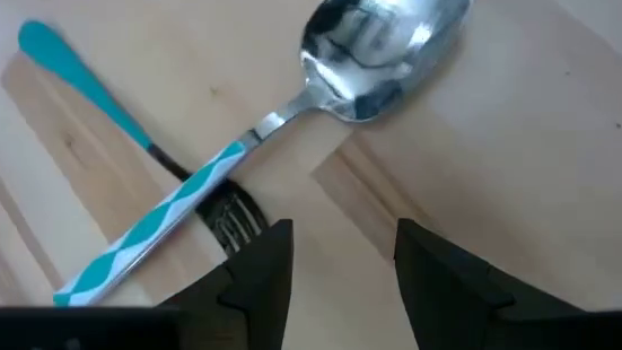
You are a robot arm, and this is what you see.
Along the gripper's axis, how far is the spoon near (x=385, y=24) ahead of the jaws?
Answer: 2.1 centimetres.
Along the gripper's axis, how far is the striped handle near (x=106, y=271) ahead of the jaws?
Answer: 2.8 centimetres.
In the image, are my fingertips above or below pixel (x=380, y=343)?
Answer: In the image, the fingertips are above pixel (x=380, y=343).
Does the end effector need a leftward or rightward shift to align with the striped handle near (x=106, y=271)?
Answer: Left for the striped handle near (x=106, y=271).
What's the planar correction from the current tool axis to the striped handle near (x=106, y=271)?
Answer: You'd move 9.4 centimetres to the left and 3.4 centimetres down.
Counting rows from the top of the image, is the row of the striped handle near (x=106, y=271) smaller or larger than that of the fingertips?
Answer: The row number is larger for the striped handle near (x=106, y=271).
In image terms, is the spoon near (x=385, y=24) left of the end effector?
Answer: Nope
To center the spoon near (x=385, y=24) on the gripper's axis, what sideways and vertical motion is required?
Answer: To line the gripper up with the spoon near (x=385, y=24) in its own frame, it should move 1.1 centimetres to the right and 5.8 centimetres up.
